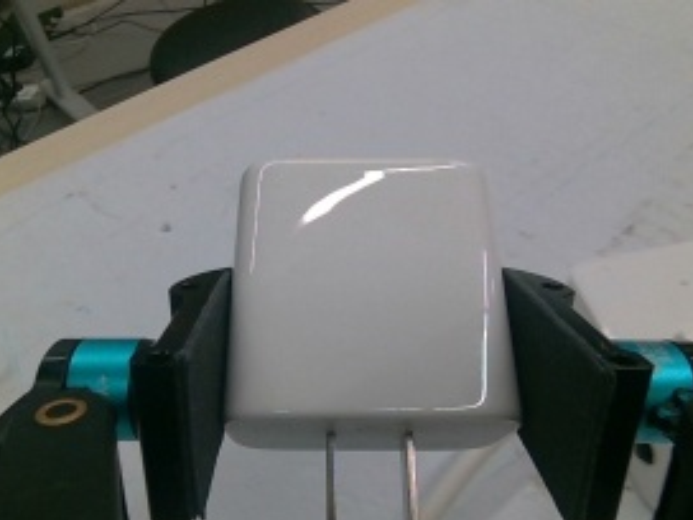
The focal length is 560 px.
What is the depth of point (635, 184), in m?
0.269
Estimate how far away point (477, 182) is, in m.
0.094
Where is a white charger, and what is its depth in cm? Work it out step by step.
Pixel: (373, 363)
Edges: (230, 347), (510, 347)
Size in pixels = 510 - 230 = 280 px
Actual size ≈ 4.2 cm
Depth = focal length · actual size / size in pixels = 560 · 4.2 / 280 = 8.4 cm
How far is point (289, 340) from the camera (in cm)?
8.2
